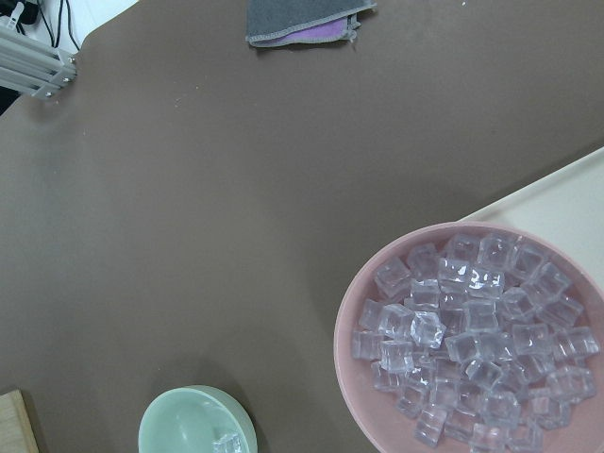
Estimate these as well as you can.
how far away is the surface at (1, 166) from the camera in this shot
[1] 62 cm
[2] 29 cm
[3] 130 cm
[4] 274 cm
Answer:
[1] 62 cm
The surface at (335, 142) is how far from the camera?
[1] 118 cm
[2] 45 cm
[3] 28 cm
[4] 73 cm
Answer:
[2] 45 cm
If I drew a straight line from the surface at (1, 166) to the surface at (139, 69), how long would it be?
[1] 15 cm
[2] 27 cm
Answer:
[2] 27 cm
Range to the surface at (391, 394)?
[1] 38 cm
[2] 154 cm
[3] 19 cm
[4] 77 cm
Answer:
[1] 38 cm
camera to the surface at (380, 176) distance pls
[1] 75 cm
[2] 226 cm
[3] 131 cm
[4] 44 cm
Answer:
[4] 44 cm
